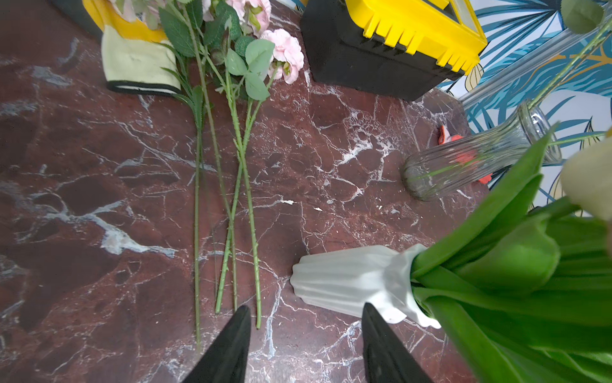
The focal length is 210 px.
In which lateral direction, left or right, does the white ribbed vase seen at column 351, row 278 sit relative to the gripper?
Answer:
Right.
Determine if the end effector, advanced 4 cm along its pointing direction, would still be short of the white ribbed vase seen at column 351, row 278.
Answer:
Yes.
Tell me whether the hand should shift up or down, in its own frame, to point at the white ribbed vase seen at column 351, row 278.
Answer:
Down.
